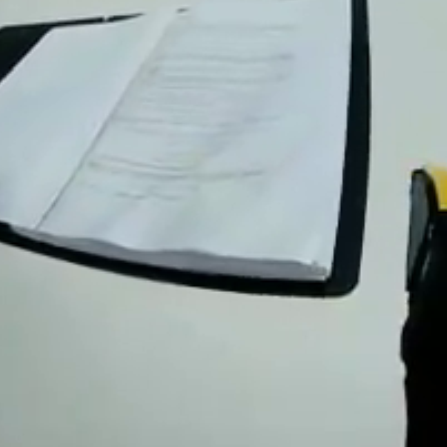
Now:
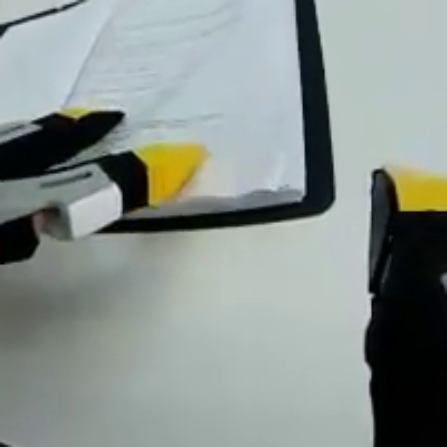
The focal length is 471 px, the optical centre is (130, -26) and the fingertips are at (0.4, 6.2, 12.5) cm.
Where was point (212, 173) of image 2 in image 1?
[242, 233]
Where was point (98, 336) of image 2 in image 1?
[100, 369]
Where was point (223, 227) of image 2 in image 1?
[245, 290]
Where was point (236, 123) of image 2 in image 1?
[272, 183]
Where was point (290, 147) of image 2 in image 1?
[324, 220]
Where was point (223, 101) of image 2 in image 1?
[261, 158]
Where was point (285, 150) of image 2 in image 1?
[319, 222]
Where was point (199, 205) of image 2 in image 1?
[225, 264]
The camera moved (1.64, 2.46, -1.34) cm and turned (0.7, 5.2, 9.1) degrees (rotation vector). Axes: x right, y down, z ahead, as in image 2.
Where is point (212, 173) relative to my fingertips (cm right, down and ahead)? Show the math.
Same point in image 1: (242, 233)
Lens distortion: too large to triangulate
Estimated depth ~ 23.9 cm
Right of the camera ~ 4.5 cm
Down from the camera ~ 10.9 cm
From the fingertips = (right, down, depth) - fingertips = (4.5, 10.9, 23.9) - (0.4, 6.2, 12.5) = (4.1, 4.7, 11.4) cm
Between the fingers? no
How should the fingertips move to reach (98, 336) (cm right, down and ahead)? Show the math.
Same point in image 1: (100, 369)
Lens distortion: too large to triangulate
Estimated depth ~ 18.3 cm
Right of the camera ~ -1.6 cm
Down from the camera ~ 18.0 cm
From the fingertips = (right, down, depth) - fingertips = (-1.6, 18.0, 18.3) - (0.4, 6.2, 12.5) = (-2.0, 11.8, 5.8) cm
Between the fingers? no
